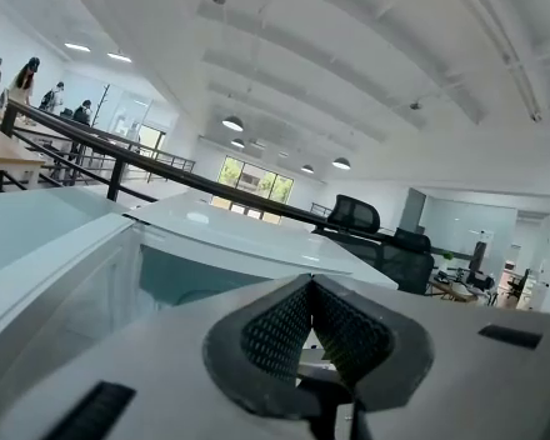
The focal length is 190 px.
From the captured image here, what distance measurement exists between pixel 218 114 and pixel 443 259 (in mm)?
6155

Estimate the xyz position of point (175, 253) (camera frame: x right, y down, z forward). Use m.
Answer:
(-0.137, 0.048, 0.257)

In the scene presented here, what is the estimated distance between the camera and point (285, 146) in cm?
578.2

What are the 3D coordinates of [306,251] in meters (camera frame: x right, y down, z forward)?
(0.060, 0.063, 0.364)

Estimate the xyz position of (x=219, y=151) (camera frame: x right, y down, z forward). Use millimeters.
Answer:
(-1816, -2097, 5749)

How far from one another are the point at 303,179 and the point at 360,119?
8.462ft

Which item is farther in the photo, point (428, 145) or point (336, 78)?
point (428, 145)

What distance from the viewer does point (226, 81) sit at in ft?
13.047

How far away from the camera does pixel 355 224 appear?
1.009m

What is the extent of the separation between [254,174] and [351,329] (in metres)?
5.957

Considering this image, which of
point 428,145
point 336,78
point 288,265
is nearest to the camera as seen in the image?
point 288,265

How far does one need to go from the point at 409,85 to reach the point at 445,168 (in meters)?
2.166

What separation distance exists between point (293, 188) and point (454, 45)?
5.200 metres

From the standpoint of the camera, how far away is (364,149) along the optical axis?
198.43 inches

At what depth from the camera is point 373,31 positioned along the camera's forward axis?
160.9cm

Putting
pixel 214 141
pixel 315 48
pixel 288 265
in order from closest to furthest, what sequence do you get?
pixel 288 265 < pixel 315 48 < pixel 214 141

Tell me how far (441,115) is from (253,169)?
5.261 m

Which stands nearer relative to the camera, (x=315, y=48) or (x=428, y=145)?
(x=315, y=48)

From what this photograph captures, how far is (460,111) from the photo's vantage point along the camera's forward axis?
7.011ft

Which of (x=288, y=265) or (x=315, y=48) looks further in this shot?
(x=315, y=48)

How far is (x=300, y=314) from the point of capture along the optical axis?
99mm

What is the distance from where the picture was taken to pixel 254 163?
5.826m

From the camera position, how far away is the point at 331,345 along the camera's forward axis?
0.092 metres
